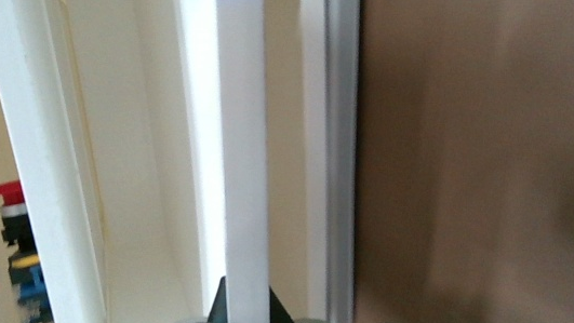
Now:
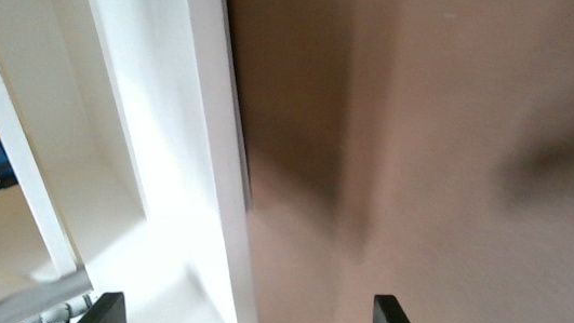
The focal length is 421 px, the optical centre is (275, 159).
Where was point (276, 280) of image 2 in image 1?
out of view
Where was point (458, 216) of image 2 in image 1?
out of view
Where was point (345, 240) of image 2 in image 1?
out of view
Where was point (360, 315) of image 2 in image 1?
out of view
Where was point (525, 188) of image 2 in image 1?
out of view
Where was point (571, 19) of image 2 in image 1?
out of view
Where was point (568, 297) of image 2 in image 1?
out of view
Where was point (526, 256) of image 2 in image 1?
out of view
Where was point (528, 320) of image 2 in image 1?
out of view
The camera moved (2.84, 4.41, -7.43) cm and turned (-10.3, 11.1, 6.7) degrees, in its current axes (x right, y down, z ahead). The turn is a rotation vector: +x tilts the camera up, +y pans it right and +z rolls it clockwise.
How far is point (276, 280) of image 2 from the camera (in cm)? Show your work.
Match in image 1: out of view, so can't triangulate
Estimated depth ≈ 37.6 cm
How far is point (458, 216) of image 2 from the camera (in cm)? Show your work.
Match in image 1: out of view, so can't triangulate
Estimated depth ≈ 18.3 cm
